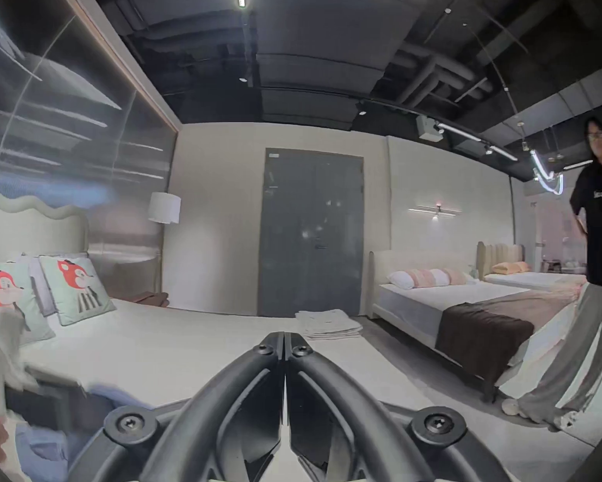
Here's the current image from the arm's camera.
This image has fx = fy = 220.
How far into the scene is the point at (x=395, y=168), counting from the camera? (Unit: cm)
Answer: Roughly 311.5 cm.
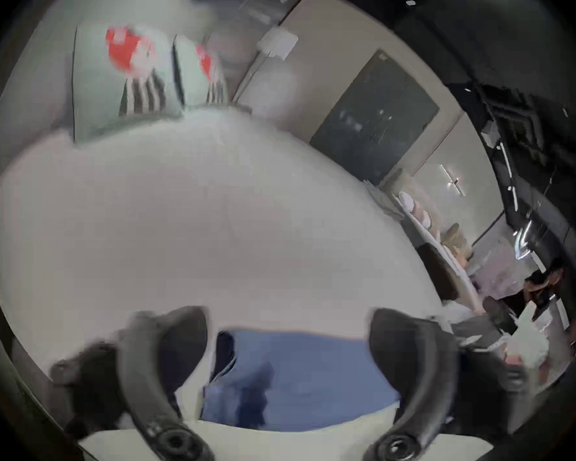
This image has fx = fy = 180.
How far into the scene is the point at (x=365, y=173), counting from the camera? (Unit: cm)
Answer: Roughly 288.3 cm.
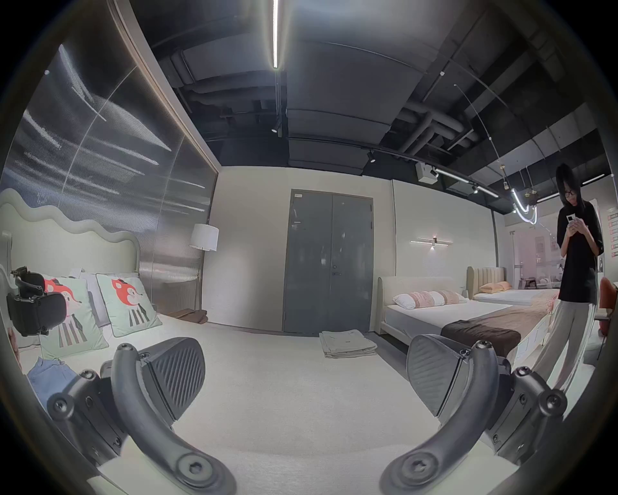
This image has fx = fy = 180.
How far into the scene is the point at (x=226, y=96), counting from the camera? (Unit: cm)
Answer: Roughly 205.7 cm.
